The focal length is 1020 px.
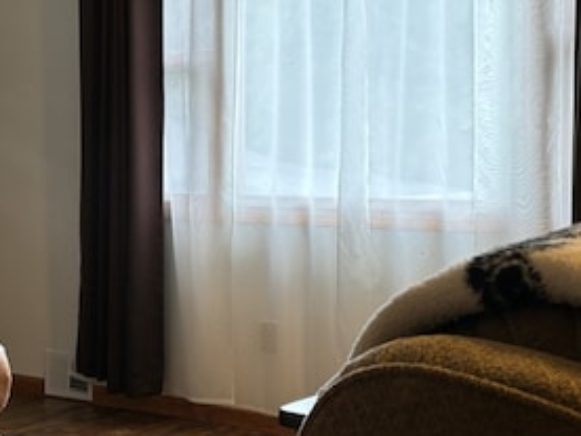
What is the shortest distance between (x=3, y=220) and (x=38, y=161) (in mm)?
369

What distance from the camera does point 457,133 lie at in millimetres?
3536

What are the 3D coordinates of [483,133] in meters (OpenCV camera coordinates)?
(0.65, -0.29, 3.46)

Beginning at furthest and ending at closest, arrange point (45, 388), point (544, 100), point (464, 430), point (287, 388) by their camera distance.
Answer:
point (45, 388)
point (287, 388)
point (544, 100)
point (464, 430)

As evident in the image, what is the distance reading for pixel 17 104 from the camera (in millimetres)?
4762

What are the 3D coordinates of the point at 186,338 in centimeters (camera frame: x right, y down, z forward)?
(-43, 49, 421)

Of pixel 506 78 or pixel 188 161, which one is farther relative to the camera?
pixel 188 161

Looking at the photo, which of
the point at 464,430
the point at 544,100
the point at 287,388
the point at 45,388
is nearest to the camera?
the point at 464,430

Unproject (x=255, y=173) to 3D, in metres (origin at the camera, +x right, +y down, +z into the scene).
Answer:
(-0.14, -0.17, 3.99)

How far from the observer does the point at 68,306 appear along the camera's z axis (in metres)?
4.63

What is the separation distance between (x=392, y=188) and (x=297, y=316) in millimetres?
646

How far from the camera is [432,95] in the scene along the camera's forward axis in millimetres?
3573

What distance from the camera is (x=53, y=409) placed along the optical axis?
4.41 metres

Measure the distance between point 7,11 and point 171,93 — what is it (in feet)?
3.75

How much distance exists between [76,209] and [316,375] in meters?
1.42

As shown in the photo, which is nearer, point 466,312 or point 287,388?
point 466,312

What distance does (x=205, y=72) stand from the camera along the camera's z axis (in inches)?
161

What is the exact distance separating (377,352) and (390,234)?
10.6ft

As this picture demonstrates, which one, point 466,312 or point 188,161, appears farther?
point 188,161

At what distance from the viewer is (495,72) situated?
3.44m

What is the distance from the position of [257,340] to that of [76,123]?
134 cm

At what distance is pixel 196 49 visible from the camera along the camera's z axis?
4096 millimetres

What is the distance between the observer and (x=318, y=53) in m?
3.82
